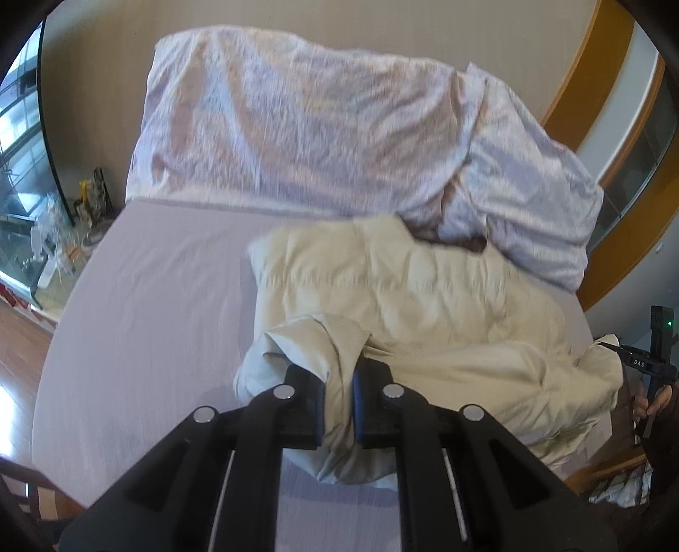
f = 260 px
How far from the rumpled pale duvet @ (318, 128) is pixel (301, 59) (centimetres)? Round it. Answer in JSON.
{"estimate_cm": 12}

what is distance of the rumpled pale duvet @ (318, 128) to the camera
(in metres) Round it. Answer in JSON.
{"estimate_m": 0.36}

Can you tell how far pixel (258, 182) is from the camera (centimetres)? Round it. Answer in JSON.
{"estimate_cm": 39}

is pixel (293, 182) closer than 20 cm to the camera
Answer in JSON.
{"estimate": false}

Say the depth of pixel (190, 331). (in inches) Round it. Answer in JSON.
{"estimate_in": 10}

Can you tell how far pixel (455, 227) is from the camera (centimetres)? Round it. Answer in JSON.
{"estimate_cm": 47}

